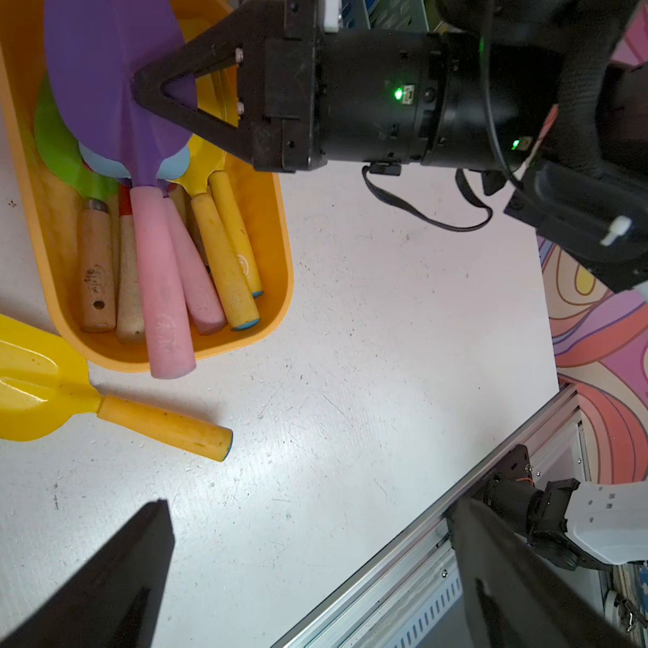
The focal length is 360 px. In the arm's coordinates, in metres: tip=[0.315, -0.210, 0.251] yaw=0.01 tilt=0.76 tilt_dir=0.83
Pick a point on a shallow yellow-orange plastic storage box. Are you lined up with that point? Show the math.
Shallow yellow-orange plastic storage box: pixel (101, 347)
Where the gripper would land, going straight down: (153, 401)
Error right in the picture ≈ -0.041 m
Error up in the picture ≈ 0.041 m
Picture right, in the arm's axes = (cos(yaw), sin(yaw)) = (cos(0.01), sin(0.01)) = (1.000, 0.010)
Picture up, in the arm's axes = (-sin(yaw), cos(yaw)) = (-0.010, 1.000)
Move = error right * picture right + error up * picture up = -0.041 * (1.000, 0.010) + 0.041 * (-0.010, 1.000) = (-0.041, 0.041) m
Target = tip + move = (0.315, -0.210) + (-0.041, 0.041) = (0.274, -0.169) m
Length of the move = sqrt((-0.041)^2 + 0.041^2) = 0.058 m
Lined up (within 0.02 m)? 0.058 >= 0.02, so no
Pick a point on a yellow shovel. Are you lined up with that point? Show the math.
Yellow shovel: pixel (1, 379)
Where the gripper would land, going straight down: (153, 401)
Error right in the picture ≈ -0.096 m
Error up in the picture ≈ 0.022 m
Picture right, in the arm's axes = (cos(yaw), sin(yaw)) = (cos(0.01), sin(0.01)) = (1.000, 0.010)
Picture up, in the arm's axes = (-sin(yaw), cos(yaw)) = (-0.010, 1.000)
Move = error right * picture right + error up * picture up = -0.096 * (1.000, 0.010) + 0.022 * (-0.010, 1.000) = (-0.096, 0.021) m
Target = tip + move = (0.315, -0.210) + (-0.096, 0.021) = (0.219, -0.189) m
Length of the move = sqrt((-0.096)^2 + 0.021^2) = 0.098 m
Lined up (within 0.02 m)? 0.098 >= 0.02, so no
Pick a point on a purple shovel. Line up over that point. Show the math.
Purple shovel: pixel (105, 36)
Where the gripper would land, going straight down: (153, 401)
Error right in the picture ≈ -0.045 m
Error up in the picture ≈ 0.198 m
Picture right, in the arm's axes = (cos(yaw), sin(yaw)) = (cos(0.01), sin(0.01)) = (1.000, 0.010)
Picture up, in the arm's axes = (-sin(yaw), cos(yaw)) = (-0.010, 1.000)
Move = error right * picture right + error up * picture up = -0.045 * (1.000, 0.010) + 0.198 * (-0.010, 1.000) = (-0.047, 0.198) m
Target = tip + move = (0.315, -0.210) + (-0.047, 0.198) = (0.268, -0.012) m
Length of the move = sqrt((-0.047)^2 + 0.198^2) = 0.204 m
Already lined up (within 0.02 m)? 0.204 >= 0.02, so no
